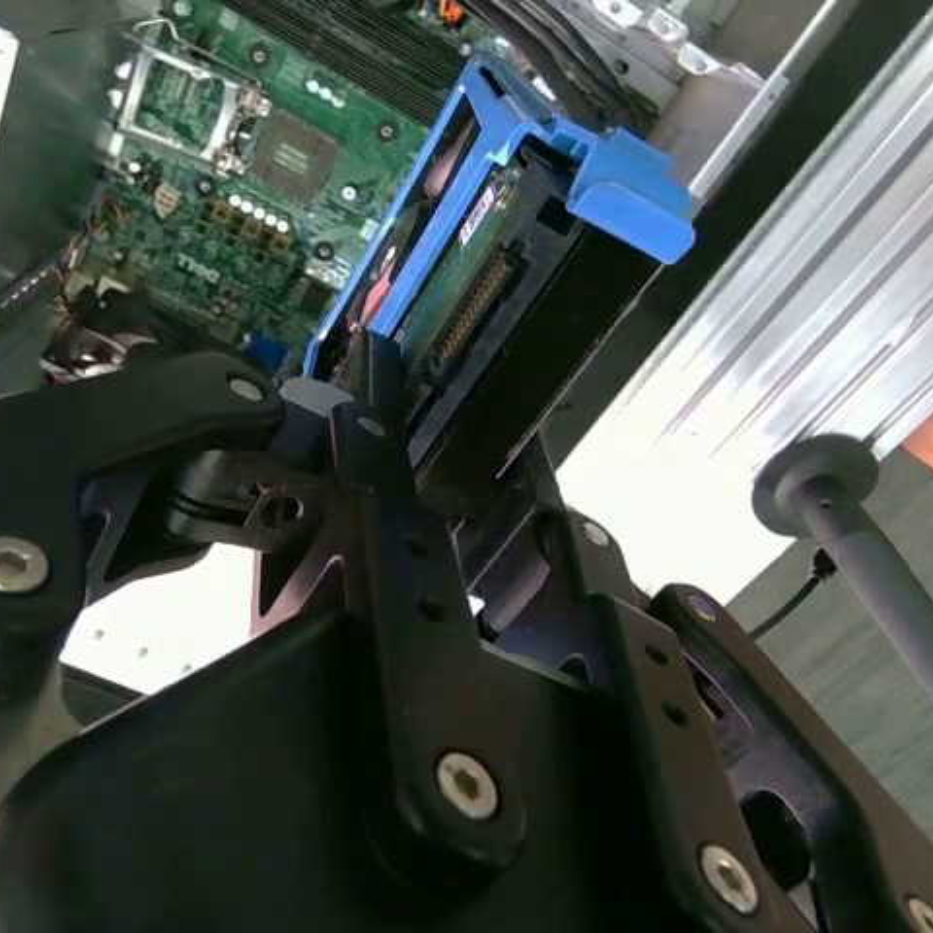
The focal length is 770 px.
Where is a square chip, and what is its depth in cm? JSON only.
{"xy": [296, 156], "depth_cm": 41.6}
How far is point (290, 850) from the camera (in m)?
0.06
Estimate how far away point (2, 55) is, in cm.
27.0
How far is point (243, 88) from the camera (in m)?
0.40
